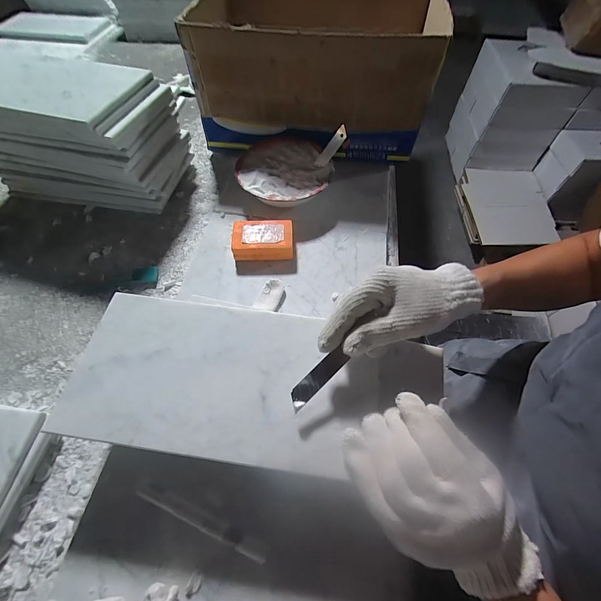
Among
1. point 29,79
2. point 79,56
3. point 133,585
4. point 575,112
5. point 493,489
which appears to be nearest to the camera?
point 493,489

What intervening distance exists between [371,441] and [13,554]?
0.374 metres

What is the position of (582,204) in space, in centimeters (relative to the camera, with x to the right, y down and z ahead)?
(128.4, -43.6, 135.2)

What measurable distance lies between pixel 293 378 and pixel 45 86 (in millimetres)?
537

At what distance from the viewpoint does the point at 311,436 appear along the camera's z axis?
0.268 m

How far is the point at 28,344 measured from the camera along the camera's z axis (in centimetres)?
41.3

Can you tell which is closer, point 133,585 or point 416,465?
point 416,465

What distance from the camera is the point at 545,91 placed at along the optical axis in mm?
1232

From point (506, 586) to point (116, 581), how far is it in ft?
1.089

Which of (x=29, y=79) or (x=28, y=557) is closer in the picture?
(x=28, y=557)

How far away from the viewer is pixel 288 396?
0.938ft

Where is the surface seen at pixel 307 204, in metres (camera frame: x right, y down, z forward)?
(0.013, -0.166, 0.513)

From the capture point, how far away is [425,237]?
1.869 meters

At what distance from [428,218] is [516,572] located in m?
1.881

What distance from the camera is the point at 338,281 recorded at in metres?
0.449

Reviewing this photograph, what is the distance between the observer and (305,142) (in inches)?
21.13

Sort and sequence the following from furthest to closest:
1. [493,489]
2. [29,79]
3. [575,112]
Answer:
[575,112], [29,79], [493,489]

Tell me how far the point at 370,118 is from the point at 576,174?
1.338 meters

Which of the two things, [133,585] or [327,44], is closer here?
[133,585]

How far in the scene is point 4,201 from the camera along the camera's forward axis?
573 mm

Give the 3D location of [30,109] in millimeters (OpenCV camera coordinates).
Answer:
(-362, -257, 398)

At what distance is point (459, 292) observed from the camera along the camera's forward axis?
253 millimetres

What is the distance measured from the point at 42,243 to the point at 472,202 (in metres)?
1.642
